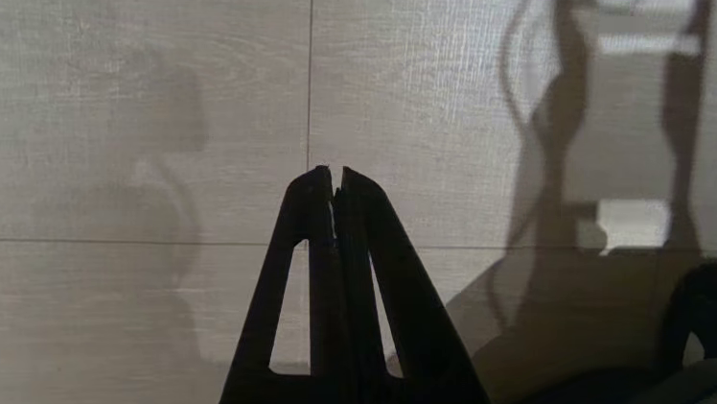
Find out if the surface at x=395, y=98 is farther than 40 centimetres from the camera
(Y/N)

Y.

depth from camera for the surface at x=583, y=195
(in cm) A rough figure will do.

Around 51 centimetres.

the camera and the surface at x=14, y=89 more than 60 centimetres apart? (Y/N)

N.

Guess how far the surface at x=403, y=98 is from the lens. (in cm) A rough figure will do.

Around 48 centimetres.

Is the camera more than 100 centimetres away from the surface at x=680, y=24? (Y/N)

N.

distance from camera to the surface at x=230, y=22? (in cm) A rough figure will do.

Around 45 centimetres.

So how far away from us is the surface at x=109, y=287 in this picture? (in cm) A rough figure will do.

Around 49 centimetres.

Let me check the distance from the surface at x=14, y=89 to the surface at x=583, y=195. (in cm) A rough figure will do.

Around 44 centimetres.

